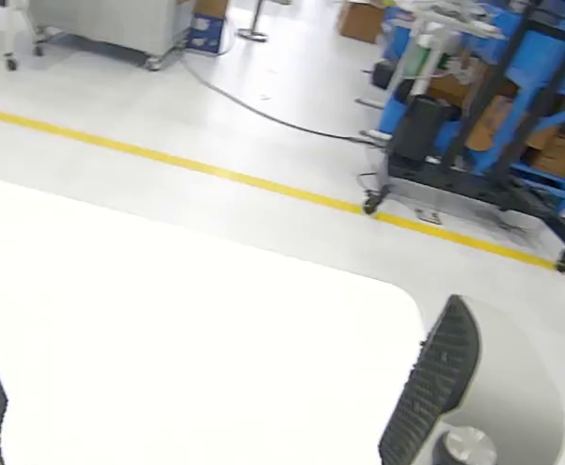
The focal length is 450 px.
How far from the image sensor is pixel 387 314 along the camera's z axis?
0.48 meters

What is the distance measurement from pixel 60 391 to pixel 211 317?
5.88 inches

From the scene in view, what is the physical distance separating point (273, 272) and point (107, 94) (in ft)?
7.51

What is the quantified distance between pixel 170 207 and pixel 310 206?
649mm

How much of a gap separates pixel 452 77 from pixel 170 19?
1654mm

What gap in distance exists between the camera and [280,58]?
12.461 ft

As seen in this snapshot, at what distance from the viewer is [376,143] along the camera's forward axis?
115.41 inches

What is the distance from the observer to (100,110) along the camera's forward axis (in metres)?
2.25

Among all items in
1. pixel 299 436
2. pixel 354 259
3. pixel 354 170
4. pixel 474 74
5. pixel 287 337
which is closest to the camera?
pixel 299 436

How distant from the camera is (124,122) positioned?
2220 mm

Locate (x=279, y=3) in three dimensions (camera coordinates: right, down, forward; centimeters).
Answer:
(-3.1, -249.3, 534.2)

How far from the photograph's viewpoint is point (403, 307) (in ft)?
1.62

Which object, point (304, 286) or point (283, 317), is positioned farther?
point (304, 286)

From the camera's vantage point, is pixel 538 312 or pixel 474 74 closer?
pixel 538 312

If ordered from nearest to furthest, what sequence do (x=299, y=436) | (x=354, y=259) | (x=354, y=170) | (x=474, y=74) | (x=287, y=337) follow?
(x=299, y=436)
(x=287, y=337)
(x=354, y=259)
(x=354, y=170)
(x=474, y=74)

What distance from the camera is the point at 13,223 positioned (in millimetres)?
407

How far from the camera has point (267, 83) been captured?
3.26 metres

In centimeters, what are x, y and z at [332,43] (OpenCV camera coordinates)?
(45.4, -174.2, 461.5)

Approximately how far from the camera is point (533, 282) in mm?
2136

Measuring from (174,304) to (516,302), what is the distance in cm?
190.0

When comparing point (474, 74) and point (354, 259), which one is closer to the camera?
point (354, 259)

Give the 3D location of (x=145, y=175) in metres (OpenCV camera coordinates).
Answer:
(-0.564, -0.256, 1.904)

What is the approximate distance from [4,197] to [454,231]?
2187 millimetres
